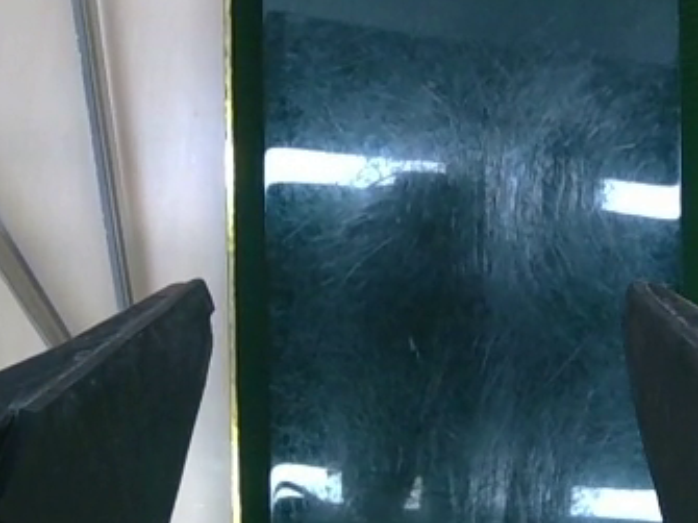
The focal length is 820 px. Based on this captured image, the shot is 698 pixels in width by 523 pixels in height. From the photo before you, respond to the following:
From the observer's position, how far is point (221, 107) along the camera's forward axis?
1.043 ft

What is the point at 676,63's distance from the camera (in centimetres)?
30.1

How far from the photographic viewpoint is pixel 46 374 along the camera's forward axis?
0.107 meters

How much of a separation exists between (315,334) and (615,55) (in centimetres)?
15.9

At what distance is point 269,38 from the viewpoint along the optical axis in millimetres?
313

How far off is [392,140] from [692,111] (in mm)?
116

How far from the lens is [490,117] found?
12.16 inches

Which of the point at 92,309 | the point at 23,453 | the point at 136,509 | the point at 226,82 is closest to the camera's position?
the point at 23,453

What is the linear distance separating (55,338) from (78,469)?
23.5cm

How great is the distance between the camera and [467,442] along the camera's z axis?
319 millimetres

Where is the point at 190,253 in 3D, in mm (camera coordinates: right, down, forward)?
(-60, -4, 323)

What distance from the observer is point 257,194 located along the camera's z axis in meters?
0.316

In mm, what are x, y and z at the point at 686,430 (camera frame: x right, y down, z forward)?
(48, 24, 112)

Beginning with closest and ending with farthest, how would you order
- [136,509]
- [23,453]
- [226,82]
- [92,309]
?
[23,453], [136,509], [226,82], [92,309]

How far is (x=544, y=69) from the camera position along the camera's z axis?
30.6cm

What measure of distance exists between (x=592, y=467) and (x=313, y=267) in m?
0.134

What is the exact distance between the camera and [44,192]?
325mm

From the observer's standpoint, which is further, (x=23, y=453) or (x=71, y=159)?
(x=71, y=159)

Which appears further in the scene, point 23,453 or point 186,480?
point 186,480

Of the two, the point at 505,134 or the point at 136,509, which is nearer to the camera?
the point at 136,509

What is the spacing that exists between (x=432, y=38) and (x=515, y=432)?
0.512 ft

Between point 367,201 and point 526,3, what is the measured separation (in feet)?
0.322

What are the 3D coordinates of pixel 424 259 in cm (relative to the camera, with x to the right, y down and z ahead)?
(2.9, -0.1, 31.5)
